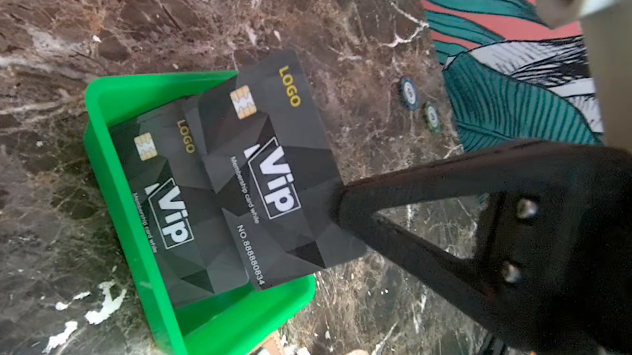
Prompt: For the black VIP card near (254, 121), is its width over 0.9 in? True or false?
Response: true

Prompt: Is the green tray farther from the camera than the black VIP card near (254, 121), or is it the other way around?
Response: the green tray

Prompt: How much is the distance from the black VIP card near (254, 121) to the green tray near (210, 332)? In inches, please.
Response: 4.4 in

